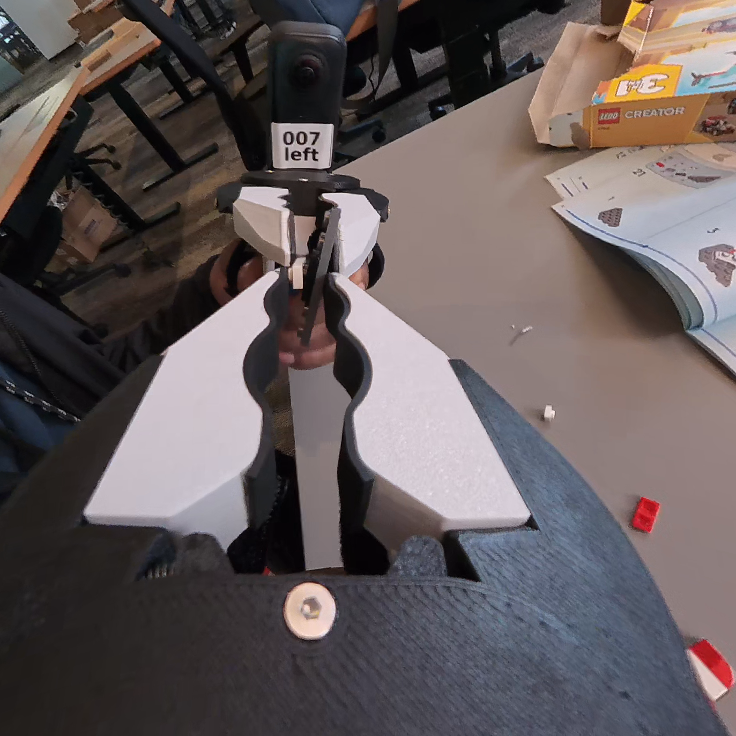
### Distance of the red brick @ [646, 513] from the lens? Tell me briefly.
About 26.4 cm from the camera.

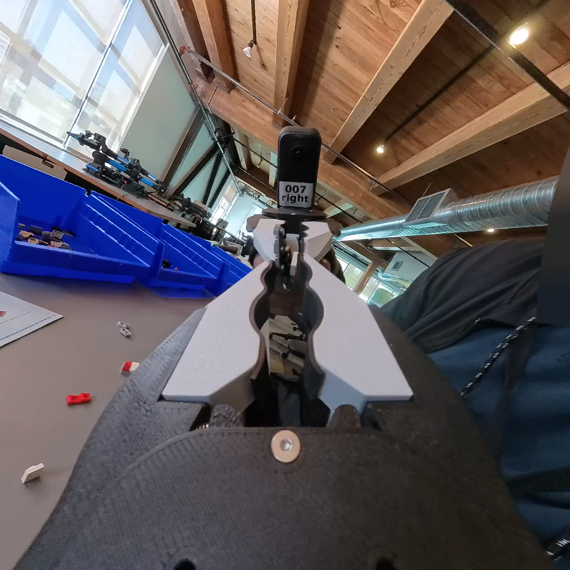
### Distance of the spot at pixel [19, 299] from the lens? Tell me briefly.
About 28.8 cm from the camera.

